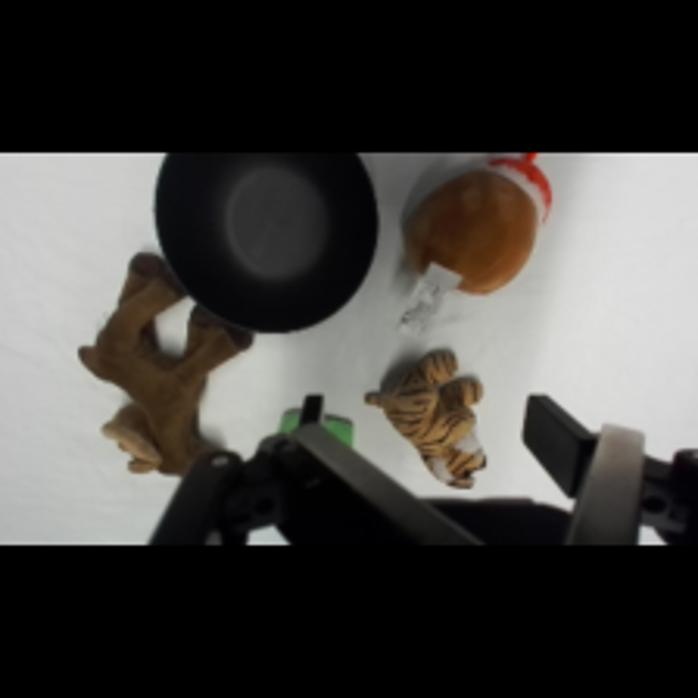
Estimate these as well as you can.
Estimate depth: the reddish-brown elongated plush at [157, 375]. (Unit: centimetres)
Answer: 35.2 cm.
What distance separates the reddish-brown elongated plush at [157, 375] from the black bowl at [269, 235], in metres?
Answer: 0.168 m.
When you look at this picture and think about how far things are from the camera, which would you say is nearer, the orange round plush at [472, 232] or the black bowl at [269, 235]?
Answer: The orange round plush.
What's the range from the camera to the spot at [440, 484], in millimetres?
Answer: 454 mm.
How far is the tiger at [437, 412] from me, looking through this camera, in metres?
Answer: 0.371 m.
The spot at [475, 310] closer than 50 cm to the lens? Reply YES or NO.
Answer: YES.
